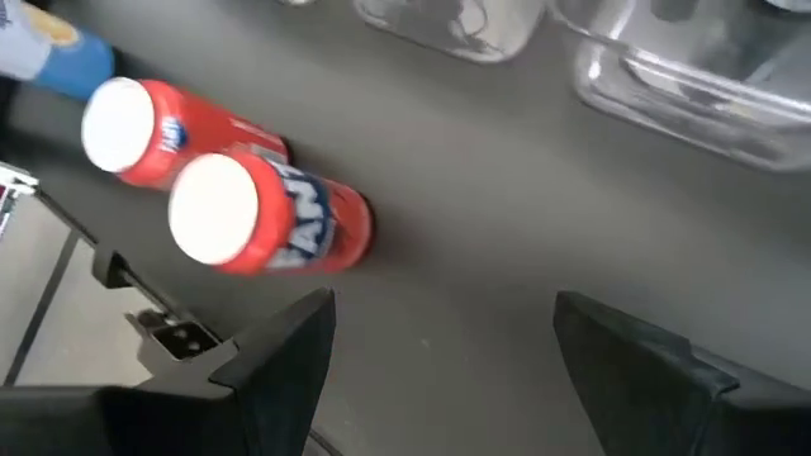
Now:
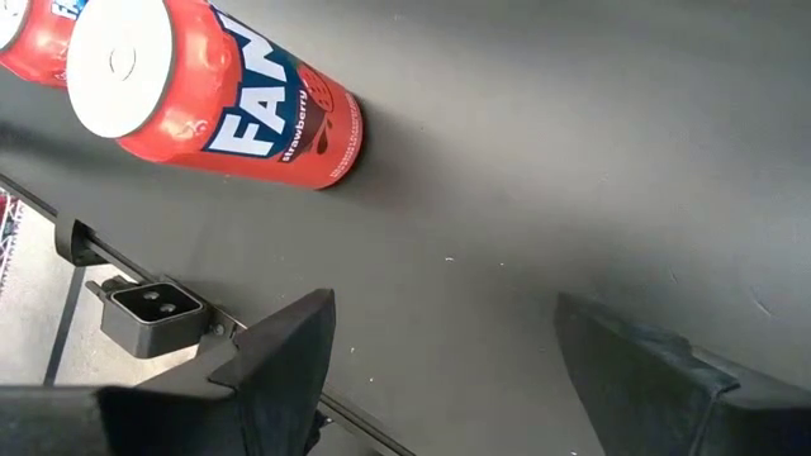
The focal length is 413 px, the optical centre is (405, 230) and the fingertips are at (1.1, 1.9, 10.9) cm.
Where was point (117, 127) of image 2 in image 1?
[210, 256]
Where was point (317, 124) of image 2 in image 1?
[340, 239]
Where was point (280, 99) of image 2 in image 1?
[318, 232]
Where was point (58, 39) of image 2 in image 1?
[160, 166]
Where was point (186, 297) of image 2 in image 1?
[208, 336]
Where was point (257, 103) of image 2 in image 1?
[304, 237]
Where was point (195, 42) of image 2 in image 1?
[271, 204]
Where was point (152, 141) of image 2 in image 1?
[233, 265]
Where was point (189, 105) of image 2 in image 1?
[262, 246]
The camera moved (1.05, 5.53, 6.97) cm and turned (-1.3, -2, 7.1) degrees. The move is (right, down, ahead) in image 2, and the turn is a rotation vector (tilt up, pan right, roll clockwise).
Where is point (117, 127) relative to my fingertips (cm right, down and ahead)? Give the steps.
Match in image 1: (210, 256)
Lens distortion: small
With the camera's turn undone = (210, 256) rotated by (1.3, 2, -7.1) degrees = (232, 269)
Disparity in y = 269 − 127 = 142 px
Pixels from centre = 269 − 230 = 39 px
Depth = (focal length × move down − pixels from centre × move ahead) ÷ disparity = (413 × 5.53 − 39 × 6.97) ÷ 142 = (2283.89 − 271.83) ÷ 142 = 2012.06 ÷ 142 = 14.2 cm
Right of the camera ≈ -10.1 cm
Down from the camera ≈ -3.6 cm
Offset = (right, down, depth) − fingertips = (-10.1, -3.6, 14.2) − (1.1, 1.9, 10.9) = (-11.2, -5.5, 3.3) cm
If I closed now, would that point be between the fingertips? no
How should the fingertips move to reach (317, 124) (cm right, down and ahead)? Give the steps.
Match in image 1: (340, 239)
Lens distortion: small
With the camera's turn undone = (340, 239) rotated by (1.3, 2, -7.1) degrees = (356, 237)
Disparity in y = 237 − 124 = 113 px
Pixels from centre = 237 − 230 = 7 px
Depth = (focal length × move down − pixels from centre × move ahead) ÷ disparity = (413 × 5.53 − 7 × 6.97) ÷ 113 = (2283.89 − 48.79) ÷ 113 = 2235.1 ÷ 113 = 19.8 cm
Right of the camera = (x − centre x) × depth ÷ focal length = (317 − 405) × 19.8 ÷ 413 = -4.2 cm
Down from the camera = (y − centre y) × depth ÷ focal length = (124 − 230) × 19.8 ÷ 413 = -5.1 cm
Offset = (right, down, depth) − fingertips = (-4.2, -5.1, 19.8) − (1.1, 1.9, 10.9) = (-5.3, -7.0, 8.9) cm
If I closed now, would that point be between the fingertips? no
